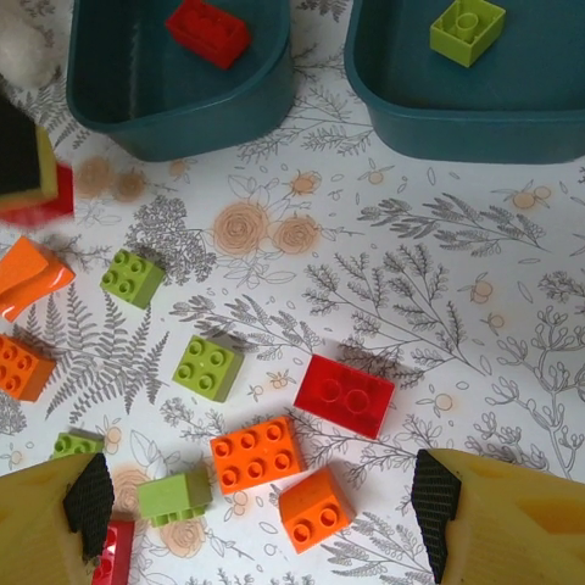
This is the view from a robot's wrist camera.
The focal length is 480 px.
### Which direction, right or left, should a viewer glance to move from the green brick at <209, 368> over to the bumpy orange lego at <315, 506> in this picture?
Right

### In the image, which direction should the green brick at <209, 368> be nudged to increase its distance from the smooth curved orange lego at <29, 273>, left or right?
Right

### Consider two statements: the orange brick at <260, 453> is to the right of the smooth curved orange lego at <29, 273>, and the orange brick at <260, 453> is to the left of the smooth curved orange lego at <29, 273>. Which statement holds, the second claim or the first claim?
The first claim

